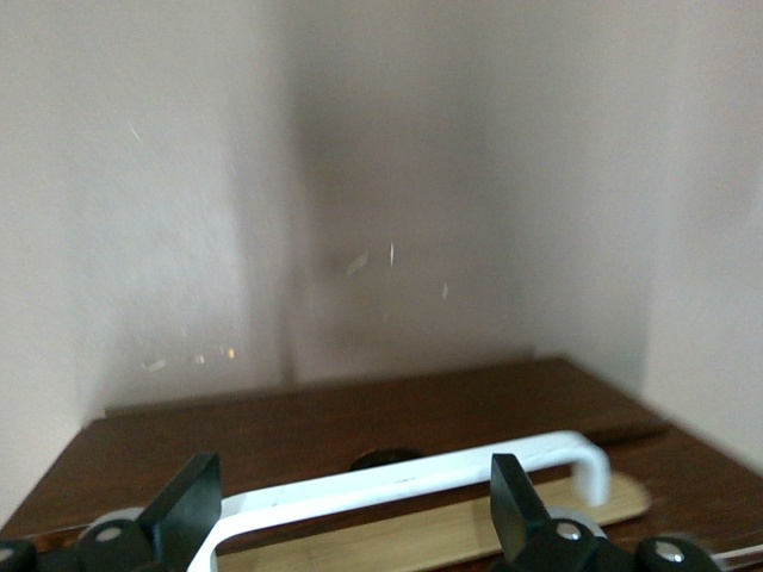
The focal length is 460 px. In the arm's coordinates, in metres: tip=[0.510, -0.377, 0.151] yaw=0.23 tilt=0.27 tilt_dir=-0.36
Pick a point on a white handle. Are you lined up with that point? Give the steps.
White handle: at (405, 478)
Spot straight below the gripper: (317, 331)
Error right in the picture ≈ 0.019 m
Error up in the picture ≈ -0.011 m
Picture right, in the arm's axes = (cos(yaw), sin(yaw)) = (cos(0.23), sin(0.23)) = (0.974, 0.228)
Picture up, in the arm's axes = (-sin(yaw), cos(yaw)) = (-0.228, 0.974)
Move = error right × picture right + error up × picture up = 0.019 × (0.974, 0.228) + (-0.011) × (-0.228, 0.974) = (0.021, -0.006) m
Goal = tip + move = (0.510, -0.377) + (0.021, -0.006) = (0.531, -0.383) m
Distance to move = √(0.021² + (-0.006)²) = 0.022 m
Lined up (within 0.02 m)? 0.022 ≥ 0.02, so no
